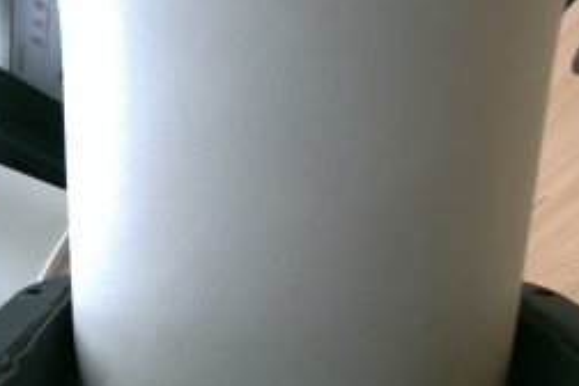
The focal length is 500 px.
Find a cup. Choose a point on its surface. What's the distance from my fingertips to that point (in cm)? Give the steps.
Where the fingertips would meet: at (277, 306), depth ≈ 11.2 cm
Cup: at (304, 258), depth ≈ 6.0 cm
Ahead = object depth - fingertip depth = 6.0 - 11.2 = -5.2 cm
Right of the fingertips ≈ -0.1 cm
Down from the fingertips ≈ -1.0 cm
Straight-line distance = √(ahead² + right² + down²) = √((-5.2)² + (-0.1)² + (-1.0)²) = 5.3 cm
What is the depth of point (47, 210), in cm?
23.4
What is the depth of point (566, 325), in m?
0.075
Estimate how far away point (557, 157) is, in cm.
31.5
